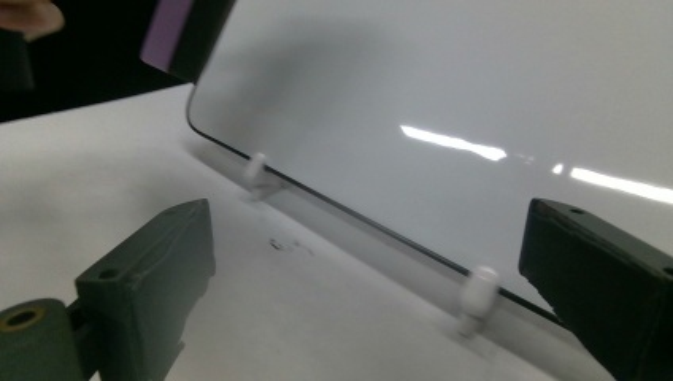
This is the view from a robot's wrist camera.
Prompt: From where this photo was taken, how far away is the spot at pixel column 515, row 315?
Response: 17.6cm.

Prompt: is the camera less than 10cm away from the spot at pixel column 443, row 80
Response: No.

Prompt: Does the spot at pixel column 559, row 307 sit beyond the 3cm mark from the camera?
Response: Yes.

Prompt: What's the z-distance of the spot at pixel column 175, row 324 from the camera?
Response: 7.3cm.

